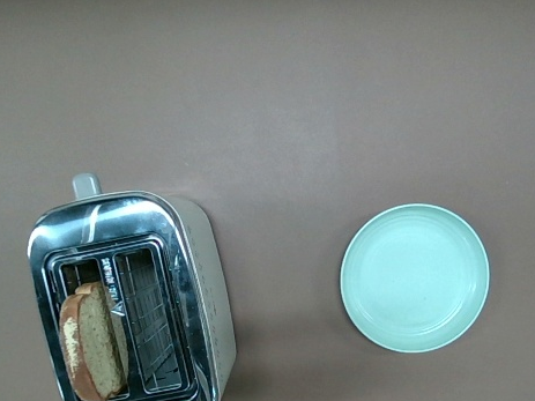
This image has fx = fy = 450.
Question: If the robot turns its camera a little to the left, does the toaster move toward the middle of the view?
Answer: yes

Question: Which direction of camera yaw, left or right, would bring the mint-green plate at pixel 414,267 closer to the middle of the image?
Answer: right

